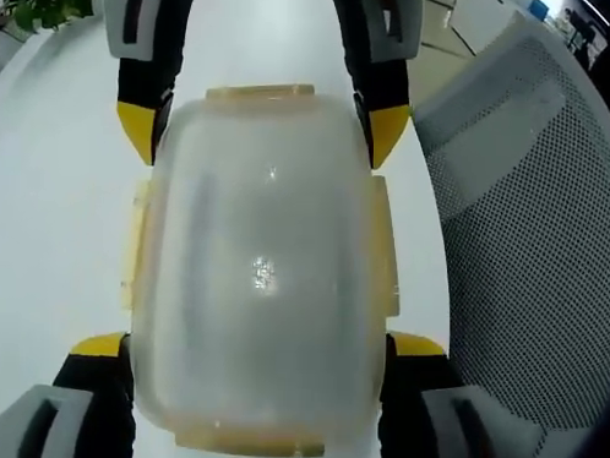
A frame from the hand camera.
* **camera-to-spot at pixel 61,121 distance (inches):** 8.0
* **the spot at pixel 162,157 depth (inches):** 5.3
* **the spot at pixel 276,115 distance from lens (inches):** 6.0
* **the spot at pixel 326,23 distance from lens (inches):** 11.0
